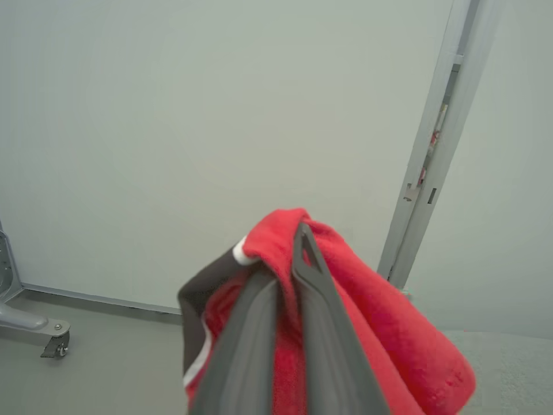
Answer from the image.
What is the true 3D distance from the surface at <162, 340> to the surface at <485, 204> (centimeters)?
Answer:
about 86 cm
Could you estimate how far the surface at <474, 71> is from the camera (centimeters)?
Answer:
about 52 cm
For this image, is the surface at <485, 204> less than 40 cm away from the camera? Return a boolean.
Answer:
false
